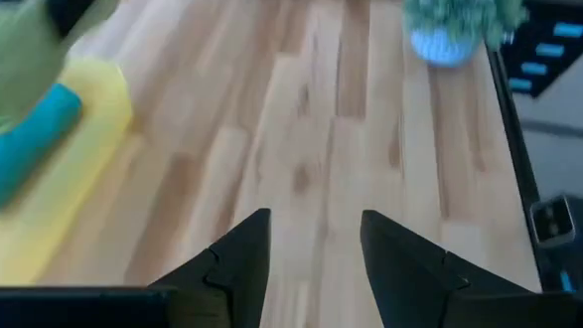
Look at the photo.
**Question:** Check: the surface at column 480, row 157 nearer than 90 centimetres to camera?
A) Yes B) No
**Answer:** A) Yes

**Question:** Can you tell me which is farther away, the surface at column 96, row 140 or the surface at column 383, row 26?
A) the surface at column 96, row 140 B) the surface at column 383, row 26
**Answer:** B) the surface at column 383, row 26

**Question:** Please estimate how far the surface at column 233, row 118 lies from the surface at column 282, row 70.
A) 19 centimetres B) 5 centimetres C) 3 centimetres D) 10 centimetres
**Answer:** D) 10 centimetres

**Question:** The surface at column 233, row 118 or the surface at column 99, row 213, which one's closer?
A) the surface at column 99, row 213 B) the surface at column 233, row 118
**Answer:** A) the surface at column 99, row 213

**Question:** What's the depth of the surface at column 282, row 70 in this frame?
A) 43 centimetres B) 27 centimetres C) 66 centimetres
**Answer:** A) 43 centimetres

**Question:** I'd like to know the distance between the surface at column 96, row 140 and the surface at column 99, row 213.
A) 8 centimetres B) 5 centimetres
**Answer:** A) 8 centimetres

